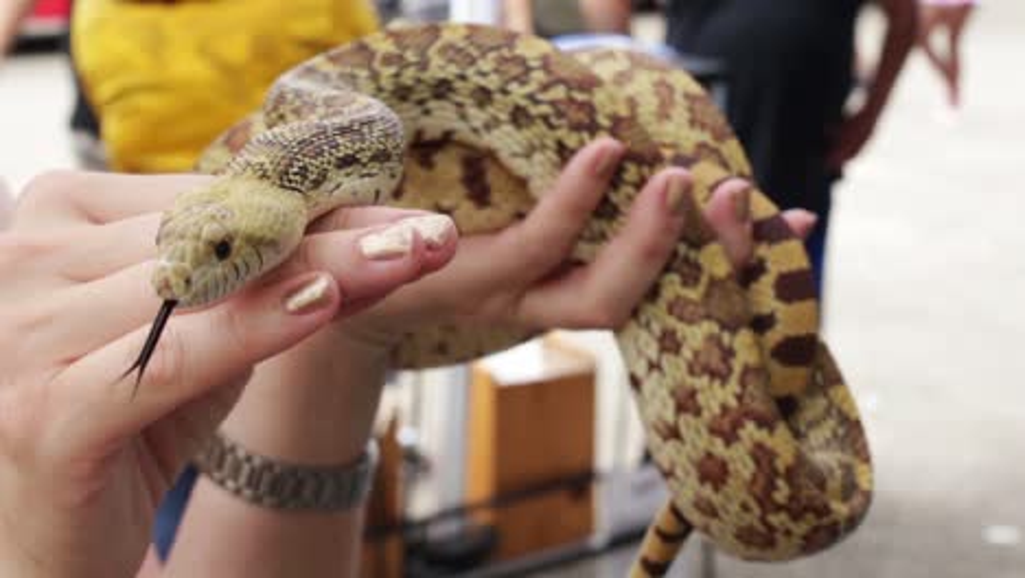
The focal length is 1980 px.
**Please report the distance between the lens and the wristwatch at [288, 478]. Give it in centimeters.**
Roughly 62.5 cm.

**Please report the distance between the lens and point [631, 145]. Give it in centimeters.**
Roughly 64.5 cm.

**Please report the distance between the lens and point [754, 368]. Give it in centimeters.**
Roughly 65.0 cm.

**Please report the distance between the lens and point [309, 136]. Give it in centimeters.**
Roughly 55.1 cm.

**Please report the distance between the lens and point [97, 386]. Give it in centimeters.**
Roughly 46.7 cm.

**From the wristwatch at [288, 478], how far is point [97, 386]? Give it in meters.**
Roughly 0.165 m.

